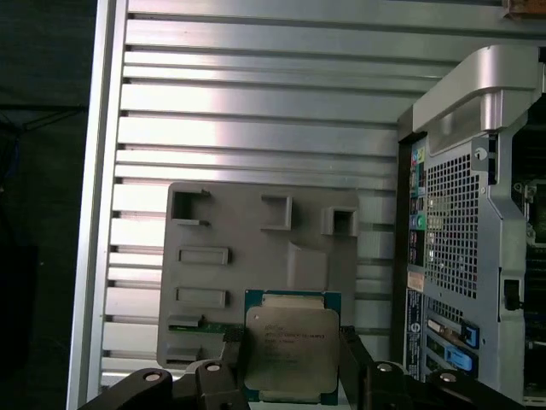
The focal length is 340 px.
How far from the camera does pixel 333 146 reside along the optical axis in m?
0.40

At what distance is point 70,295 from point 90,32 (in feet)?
3.28

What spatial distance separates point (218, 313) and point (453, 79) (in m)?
0.32

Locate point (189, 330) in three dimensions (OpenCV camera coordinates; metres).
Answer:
(-0.086, 0.129, 0.357)

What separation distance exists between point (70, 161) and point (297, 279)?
129.8 cm

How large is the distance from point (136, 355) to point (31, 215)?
114.3cm

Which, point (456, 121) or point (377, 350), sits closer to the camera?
point (456, 121)

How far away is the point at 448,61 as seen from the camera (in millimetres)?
402

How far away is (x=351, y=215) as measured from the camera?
0.35 meters

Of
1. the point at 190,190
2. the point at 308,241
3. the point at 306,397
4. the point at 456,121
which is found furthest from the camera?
the point at 308,241

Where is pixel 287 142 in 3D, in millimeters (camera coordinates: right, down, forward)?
(19, -78, 398)

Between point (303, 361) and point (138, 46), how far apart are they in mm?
405

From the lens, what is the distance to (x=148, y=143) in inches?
15.67

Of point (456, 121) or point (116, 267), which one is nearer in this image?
point (456, 121)

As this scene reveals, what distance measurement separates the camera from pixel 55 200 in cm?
125.1

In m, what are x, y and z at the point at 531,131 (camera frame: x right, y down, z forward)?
(0.290, -0.085, 0.372)

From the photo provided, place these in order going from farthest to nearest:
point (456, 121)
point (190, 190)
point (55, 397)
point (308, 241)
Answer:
1. point (55, 397)
2. point (308, 241)
3. point (190, 190)
4. point (456, 121)

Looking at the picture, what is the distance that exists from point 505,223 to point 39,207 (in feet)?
4.75

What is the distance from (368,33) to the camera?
40.4cm

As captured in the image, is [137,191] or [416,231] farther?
[137,191]

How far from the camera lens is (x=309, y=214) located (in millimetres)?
387

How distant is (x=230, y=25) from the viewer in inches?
15.95

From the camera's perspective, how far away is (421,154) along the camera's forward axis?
353mm
